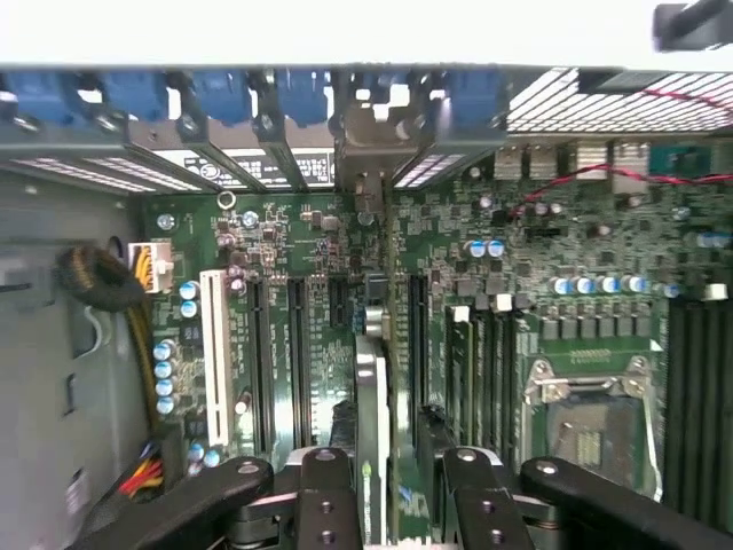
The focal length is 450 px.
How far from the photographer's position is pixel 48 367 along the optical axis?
0.159 m

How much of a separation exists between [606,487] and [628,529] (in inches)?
0.49

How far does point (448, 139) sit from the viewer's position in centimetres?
12.2

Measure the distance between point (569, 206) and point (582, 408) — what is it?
109 millimetres

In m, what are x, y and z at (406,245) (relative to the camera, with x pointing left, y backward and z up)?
(-0.021, -0.233, 0.018)

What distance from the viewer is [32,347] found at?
151 millimetres

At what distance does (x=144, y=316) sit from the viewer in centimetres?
22.1

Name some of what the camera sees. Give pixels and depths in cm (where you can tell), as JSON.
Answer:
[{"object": "processor socket", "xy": [590, 419], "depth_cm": 24.5}, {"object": "gpu", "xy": [371, 402]}, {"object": "motherboard", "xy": [285, 246], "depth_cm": 22.9}]

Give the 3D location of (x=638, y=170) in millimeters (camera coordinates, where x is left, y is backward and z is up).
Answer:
(-127, -208, 51)

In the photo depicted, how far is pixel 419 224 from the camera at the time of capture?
0.762 ft

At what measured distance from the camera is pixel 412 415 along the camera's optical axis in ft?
0.773

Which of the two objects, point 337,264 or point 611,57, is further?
point 337,264

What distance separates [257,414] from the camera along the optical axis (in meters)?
0.232

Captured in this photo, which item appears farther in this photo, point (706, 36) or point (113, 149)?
point (113, 149)

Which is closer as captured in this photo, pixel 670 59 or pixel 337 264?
pixel 670 59

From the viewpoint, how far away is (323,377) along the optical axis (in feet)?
0.770

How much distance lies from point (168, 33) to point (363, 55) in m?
0.034

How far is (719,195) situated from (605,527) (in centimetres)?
23.6
